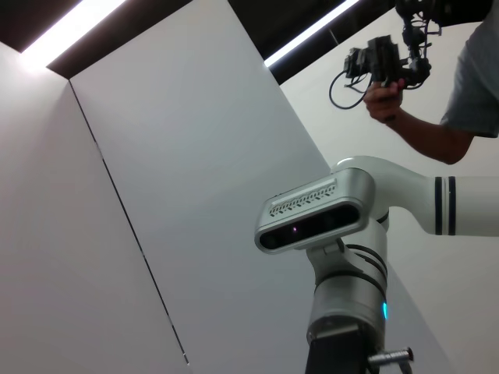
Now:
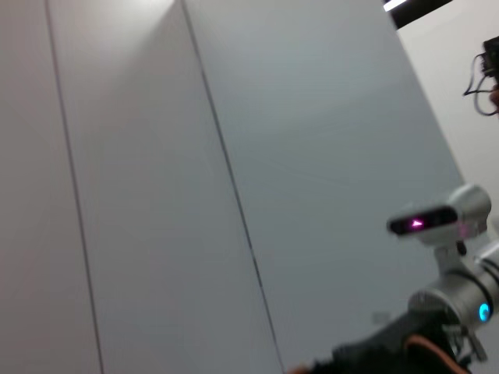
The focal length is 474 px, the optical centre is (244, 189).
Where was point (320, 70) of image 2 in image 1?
[223, 148]
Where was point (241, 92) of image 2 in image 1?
[146, 177]
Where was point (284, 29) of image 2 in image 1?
[181, 111]
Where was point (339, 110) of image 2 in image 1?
[248, 185]
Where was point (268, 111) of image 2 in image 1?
[178, 193]
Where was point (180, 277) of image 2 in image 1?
out of view
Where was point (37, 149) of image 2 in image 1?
out of view
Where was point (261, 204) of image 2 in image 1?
[184, 291]
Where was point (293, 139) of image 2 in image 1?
[207, 218]
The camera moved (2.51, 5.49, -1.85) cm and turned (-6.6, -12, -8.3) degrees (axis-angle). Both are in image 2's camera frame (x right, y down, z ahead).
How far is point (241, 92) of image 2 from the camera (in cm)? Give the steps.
In image 1: (146, 177)
Lens distortion: small
Corrected for the turn = (146, 177) rotated by (6.6, 12, 8.3) degrees = (253, 116)
Parallax in y = 116 - 92 = 24 px
Pixels from centre = 116 - 189 = -73 px
Depth = (focal length · move down - pixels from centre · move ahead) / parallax = (474 · 5.49 - (-73) · (-1.85)) / 24 = (2602.26 - 135.05) / 24 = 2467.21 / 24 = 102.8 cm
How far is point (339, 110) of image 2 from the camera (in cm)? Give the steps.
In image 1: (248, 185)
Lens distortion: small
Corrected for the turn = (248, 185) rotated by (6.6, 12, 8.3) degrees = (354, 137)
Parallax in y = 137 - 110 = 27 px
Pixels from centre = 137 - 189 = -52 px
Depth = (focal length · move down - pixels from centre · move ahead) / parallax = (474 · 5.49 - (-52) · (-1.85)) / 27 = (2602.26 - 96.2) / 27 = 2506.06 / 27 = 92.8 cm
